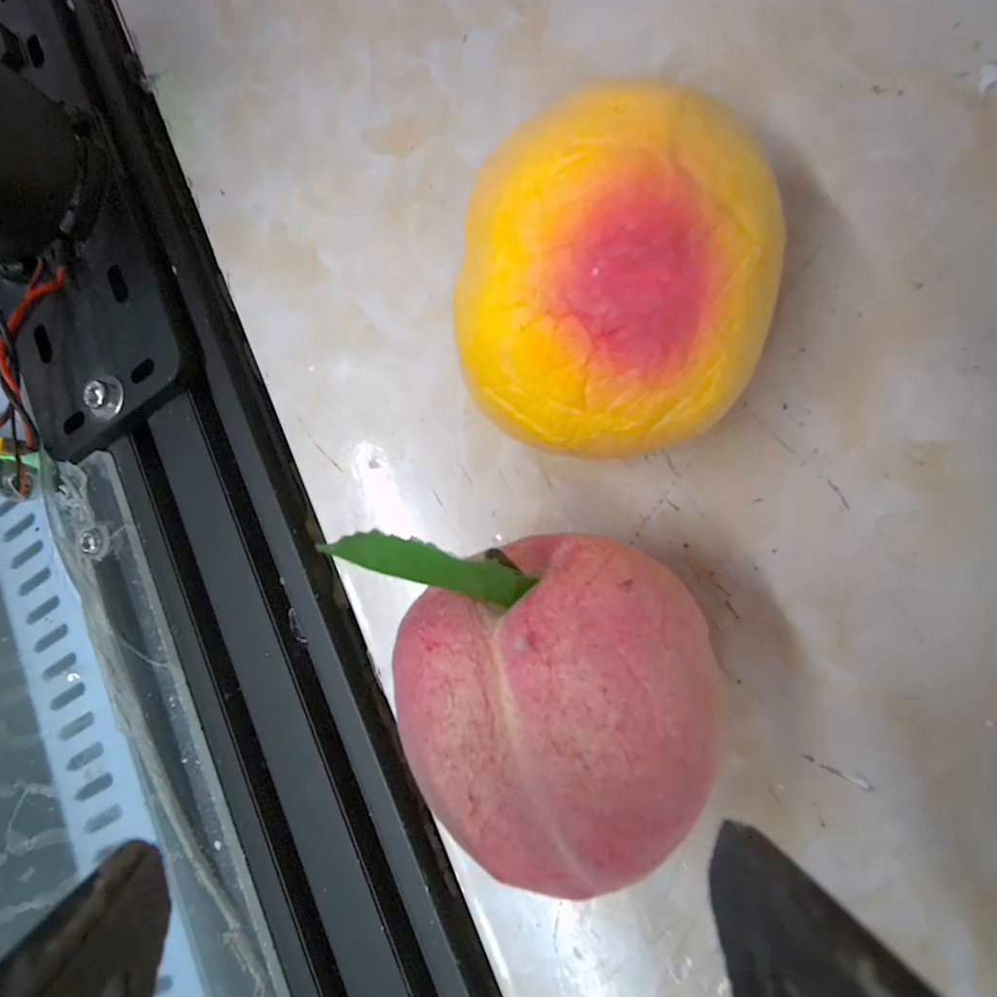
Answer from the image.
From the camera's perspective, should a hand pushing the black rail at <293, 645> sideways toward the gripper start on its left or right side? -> left
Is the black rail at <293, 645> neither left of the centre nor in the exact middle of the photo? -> no
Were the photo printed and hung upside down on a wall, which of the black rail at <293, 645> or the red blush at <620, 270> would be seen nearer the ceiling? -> the black rail
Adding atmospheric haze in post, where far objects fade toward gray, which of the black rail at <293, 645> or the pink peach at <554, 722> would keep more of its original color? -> the pink peach
